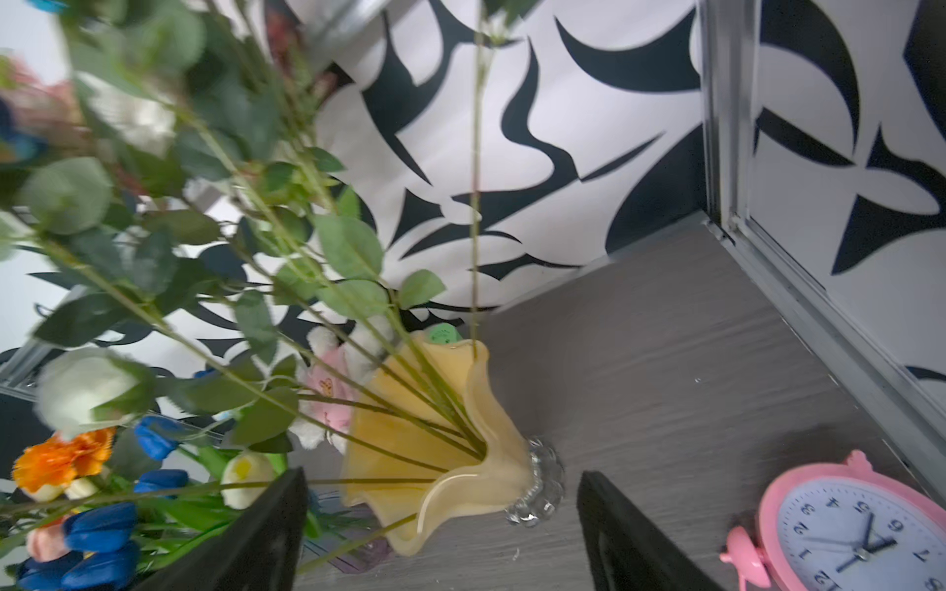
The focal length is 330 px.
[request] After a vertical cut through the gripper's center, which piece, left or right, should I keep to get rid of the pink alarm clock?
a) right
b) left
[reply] b) left
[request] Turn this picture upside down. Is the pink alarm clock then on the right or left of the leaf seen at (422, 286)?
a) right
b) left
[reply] b) left
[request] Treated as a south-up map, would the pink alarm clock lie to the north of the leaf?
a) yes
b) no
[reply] a) yes
